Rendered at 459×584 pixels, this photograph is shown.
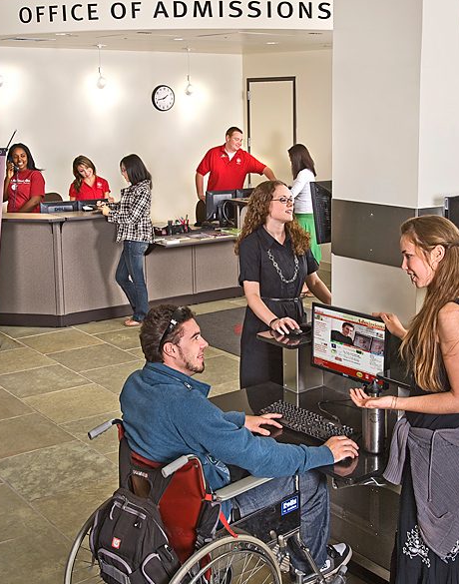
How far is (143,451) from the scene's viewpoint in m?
2.47

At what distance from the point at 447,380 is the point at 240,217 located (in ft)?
18.8

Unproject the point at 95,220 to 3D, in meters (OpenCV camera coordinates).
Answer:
(-1.32, -0.71, 7.20)

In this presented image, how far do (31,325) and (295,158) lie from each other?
3246 millimetres

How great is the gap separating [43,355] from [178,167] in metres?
5.19

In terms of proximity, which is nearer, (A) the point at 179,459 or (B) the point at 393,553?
(A) the point at 179,459

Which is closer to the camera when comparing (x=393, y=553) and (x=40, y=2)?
(x=393, y=553)

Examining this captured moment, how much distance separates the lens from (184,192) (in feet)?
35.8

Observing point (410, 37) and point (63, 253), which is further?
point (63, 253)

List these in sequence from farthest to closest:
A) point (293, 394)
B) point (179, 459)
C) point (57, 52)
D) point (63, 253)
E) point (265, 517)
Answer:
point (57, 52) → point (63, 253) → point (293, 394) → point (265, 517) → point (179, 459)

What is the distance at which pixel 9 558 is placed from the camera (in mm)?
3344

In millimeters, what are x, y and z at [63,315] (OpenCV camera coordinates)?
(-1628, 235, 7163)

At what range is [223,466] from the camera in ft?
8.43

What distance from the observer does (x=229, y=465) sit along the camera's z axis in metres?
2.72

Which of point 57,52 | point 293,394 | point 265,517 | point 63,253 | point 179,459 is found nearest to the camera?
point 179,459

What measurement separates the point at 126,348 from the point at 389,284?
3.68 m

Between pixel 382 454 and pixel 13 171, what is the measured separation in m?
6.66

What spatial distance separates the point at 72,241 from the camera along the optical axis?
709cm

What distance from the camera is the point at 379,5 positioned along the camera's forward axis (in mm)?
3049

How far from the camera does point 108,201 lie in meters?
7.67

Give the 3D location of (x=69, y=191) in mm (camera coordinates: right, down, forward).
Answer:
(-1993, -1254, 9097)

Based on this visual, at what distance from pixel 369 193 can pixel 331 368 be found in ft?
2.63

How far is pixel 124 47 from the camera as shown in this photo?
31.8 feet
